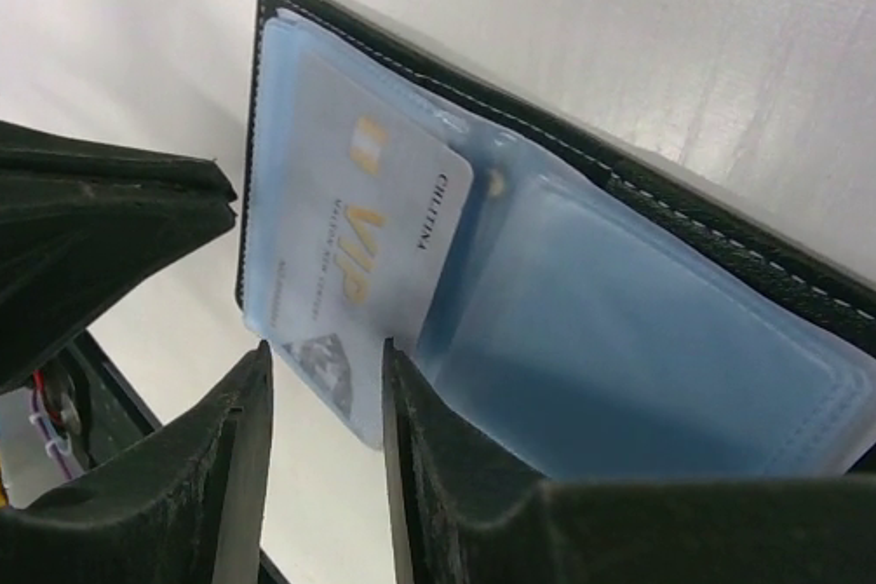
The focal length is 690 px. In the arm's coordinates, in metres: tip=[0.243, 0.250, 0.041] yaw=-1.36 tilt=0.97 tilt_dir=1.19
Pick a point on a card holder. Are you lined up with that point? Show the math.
Card holder: at (615, 342)
Going straight down, the gripper lands at: (388, 340)
Offset right in the picture ~ 0.053 m
Offset up in the picture ~ 0.020 m
Picture right, in the arm's axes = (cos(yaw), sin(yaw)) = (cos(-1.36), sin(-1.36)) = (0.209, -0.978)
Picture up, in the arm's axes = (-sin(yaw), cos(yaw)) = (0.978, 0.209)
Move = offset right * picture right + offset up * picture up = 0.053 * (0.209, -0.978) + 0.020 * (0.978, 0.209) = (0.031, -0.048) m
Target = tip + move = (0.243, 0.250) + (0.031, -0.048) = (0.274, 0.202) m
Length of the move = sqrt(0.031**2 + (-0.048)**2) = 0.057 m
Lined up (within 0.02 m)? 0.057 >= 0.02, so no
